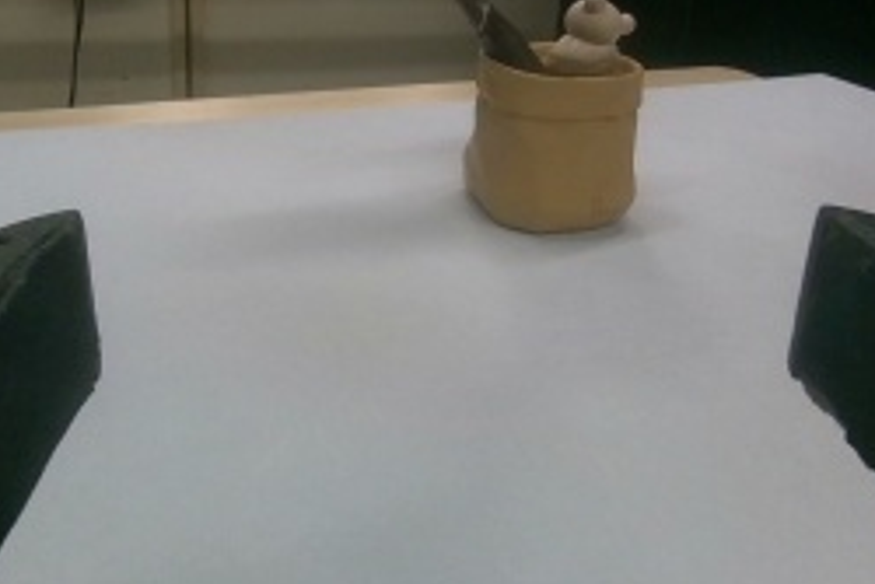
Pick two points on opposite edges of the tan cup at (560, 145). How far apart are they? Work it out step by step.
Physical size: about 7.5 cm
Endpoints: (470, 145), (631, 145)
Apparent size = 631 - 470 = 161 px
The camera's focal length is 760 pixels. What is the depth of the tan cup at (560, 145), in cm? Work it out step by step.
Distance from the camera = focal length * physical size / apparent size = 760 * 7.5 / 161 = 35.4 cm
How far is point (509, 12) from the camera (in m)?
1.798
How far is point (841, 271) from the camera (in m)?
0.087
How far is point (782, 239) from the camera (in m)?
0.379
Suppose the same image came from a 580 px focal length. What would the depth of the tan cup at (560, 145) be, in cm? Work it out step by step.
Distance from the camera = focal length * physical size / apparent size = 580 * 7.5 / 161 = 27.0 cm
